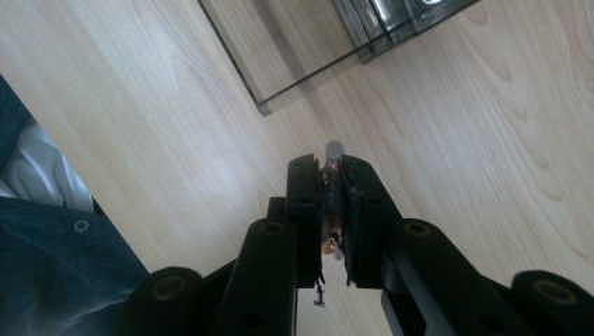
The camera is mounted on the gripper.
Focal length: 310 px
camera-to-box at pixel column 301, row 55 distance: 23.8 centimetres.
the spot at pixel column 376, row 300 depth (from camera): 28.7 centimetres.
distance camera to the spot at pixel column 100, row 27: 23.2 centimetres.
point-to-point distance the spot at pixel column 100, row 27–the box at pixel column 301, row 55: 15.7 centimetres.
the spot at pixel column 45, row 245 distance from lens: 29.0 centimetres.
estimated depth of the spot at pixel column 149, row 179: 25.8 centimetres.
